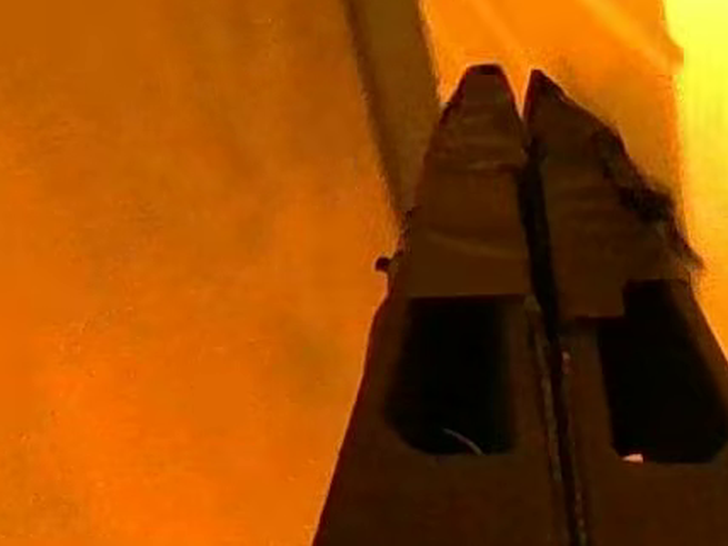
the spot at pixel (x=135, y=79) camera depth ... 53 centimeters
the spot at pixel (x=121, y=538) camera depth ... 66 centimeters
the spot at pixel (x=376, y=177) camera depth ... 58 centimeters
the spot at pixel (x=2, y=318) camera depth ... 57 centimeters
the spot at pixel (x=31, y=545) camera depth ... 65 centimeters
